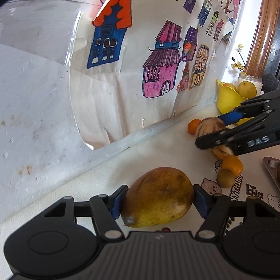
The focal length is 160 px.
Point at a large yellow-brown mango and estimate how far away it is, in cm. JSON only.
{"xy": [158, 193], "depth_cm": 11.6}
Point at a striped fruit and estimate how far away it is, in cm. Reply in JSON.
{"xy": [209, 126], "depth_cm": 20.8}
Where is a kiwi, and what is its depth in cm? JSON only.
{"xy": [225, 179], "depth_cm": 20.6}
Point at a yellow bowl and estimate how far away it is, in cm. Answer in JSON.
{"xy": [227, 101], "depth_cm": 41.9}
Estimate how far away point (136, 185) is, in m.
0.125
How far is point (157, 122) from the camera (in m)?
0.240
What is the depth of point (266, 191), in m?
0.228
